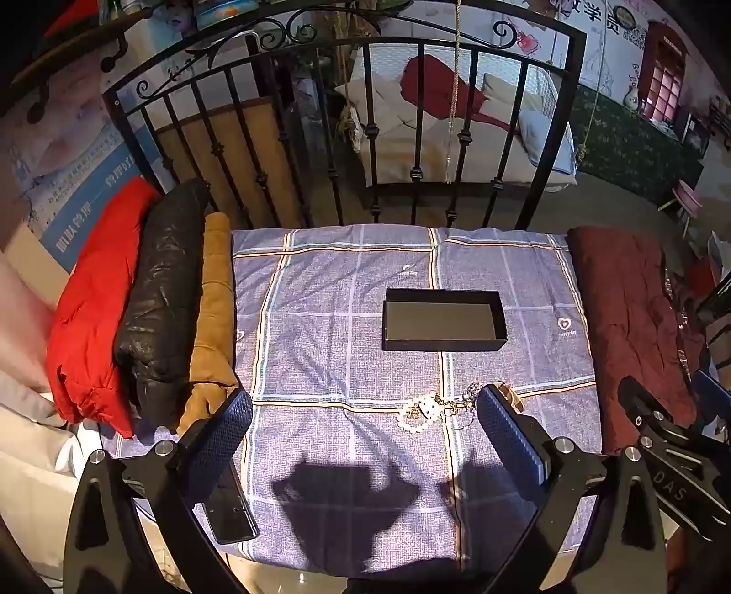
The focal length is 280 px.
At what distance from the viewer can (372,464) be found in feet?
1.160

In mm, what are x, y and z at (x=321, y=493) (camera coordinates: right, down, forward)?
(-61, 261, 328)

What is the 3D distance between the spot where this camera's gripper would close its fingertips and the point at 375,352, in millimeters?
329

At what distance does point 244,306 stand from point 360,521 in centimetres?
43.0

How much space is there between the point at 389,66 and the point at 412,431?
1.679 metres

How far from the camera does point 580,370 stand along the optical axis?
39.5cm

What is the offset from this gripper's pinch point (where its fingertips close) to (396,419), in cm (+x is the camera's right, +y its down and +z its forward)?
(4.7, 13.2, 26.2)

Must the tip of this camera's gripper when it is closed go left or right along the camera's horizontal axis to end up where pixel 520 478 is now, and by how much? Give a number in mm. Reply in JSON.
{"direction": "right", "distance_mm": 50}

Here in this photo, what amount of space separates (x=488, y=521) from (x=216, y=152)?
103.8cm

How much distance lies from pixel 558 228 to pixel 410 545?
5.427 feet

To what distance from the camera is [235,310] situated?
0.512 m

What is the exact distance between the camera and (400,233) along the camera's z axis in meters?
0.597

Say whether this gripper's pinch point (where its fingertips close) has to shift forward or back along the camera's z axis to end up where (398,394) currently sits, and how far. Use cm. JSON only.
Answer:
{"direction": "forward", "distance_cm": 28.6}

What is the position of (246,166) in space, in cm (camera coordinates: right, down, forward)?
(-35.6, -42.6, 71.2)

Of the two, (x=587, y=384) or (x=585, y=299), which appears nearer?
(x=587, y=384)

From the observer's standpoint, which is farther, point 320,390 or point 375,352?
point 375,352

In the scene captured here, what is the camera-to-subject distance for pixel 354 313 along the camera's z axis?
493 mm

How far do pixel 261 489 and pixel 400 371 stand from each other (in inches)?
11.34

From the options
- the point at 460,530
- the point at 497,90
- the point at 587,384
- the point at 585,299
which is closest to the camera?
the point at 460,530

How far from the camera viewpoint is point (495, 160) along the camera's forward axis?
3.422ft

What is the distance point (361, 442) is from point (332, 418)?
5.6cm

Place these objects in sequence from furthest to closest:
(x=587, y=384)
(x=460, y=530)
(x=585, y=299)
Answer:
(x=585, y=299) > (x=587, y=384) > (x=460, y=530)

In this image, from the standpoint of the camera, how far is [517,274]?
1.690 ft

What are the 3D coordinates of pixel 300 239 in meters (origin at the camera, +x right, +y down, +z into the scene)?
(-0.139, -0.149, 0.585)

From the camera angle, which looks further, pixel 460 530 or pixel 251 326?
pixel 251 326

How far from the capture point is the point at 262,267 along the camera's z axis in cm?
55.7

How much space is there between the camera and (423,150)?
3.453 ft
